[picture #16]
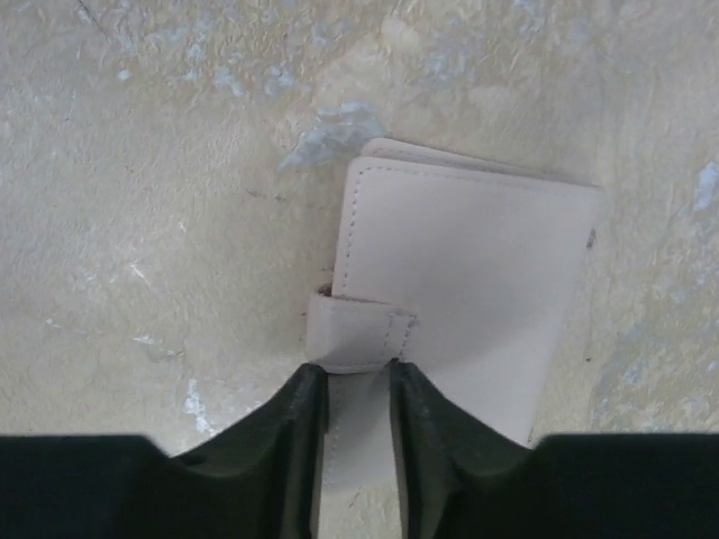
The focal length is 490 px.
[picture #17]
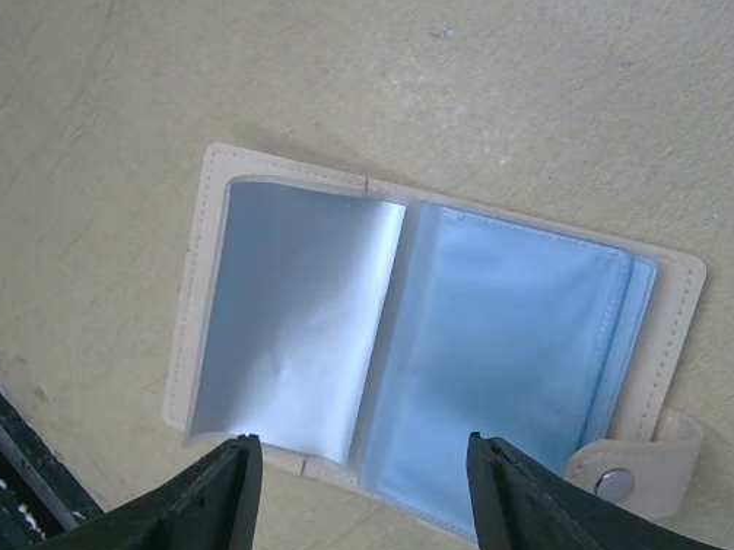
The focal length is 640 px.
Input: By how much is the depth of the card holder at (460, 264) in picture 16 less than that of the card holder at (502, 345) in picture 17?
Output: 2.9 cm
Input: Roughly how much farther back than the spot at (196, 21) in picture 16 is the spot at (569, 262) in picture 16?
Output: About 2.8 cm
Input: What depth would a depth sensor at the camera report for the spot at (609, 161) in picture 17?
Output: About 17.9 cm
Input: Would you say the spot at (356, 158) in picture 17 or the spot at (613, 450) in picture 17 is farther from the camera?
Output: The spot at (356, 158) in picture 17
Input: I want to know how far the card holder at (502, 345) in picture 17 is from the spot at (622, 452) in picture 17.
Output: About 5.0 cm
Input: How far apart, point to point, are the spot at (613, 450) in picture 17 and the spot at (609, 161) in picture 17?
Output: About 8.1 cm
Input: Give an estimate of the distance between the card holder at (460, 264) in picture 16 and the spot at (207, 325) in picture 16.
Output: About 8.3 cm
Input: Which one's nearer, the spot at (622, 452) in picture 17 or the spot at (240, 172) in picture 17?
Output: The spot at (622, 452) in picture 17
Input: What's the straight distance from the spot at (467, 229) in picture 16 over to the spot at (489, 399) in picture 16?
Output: About 6.3 cm
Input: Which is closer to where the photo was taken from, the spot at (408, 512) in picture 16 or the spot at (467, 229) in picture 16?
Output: The spot at (408, 512) in picture 16
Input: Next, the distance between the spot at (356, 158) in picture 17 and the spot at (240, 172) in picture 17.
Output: About 3.9 cm
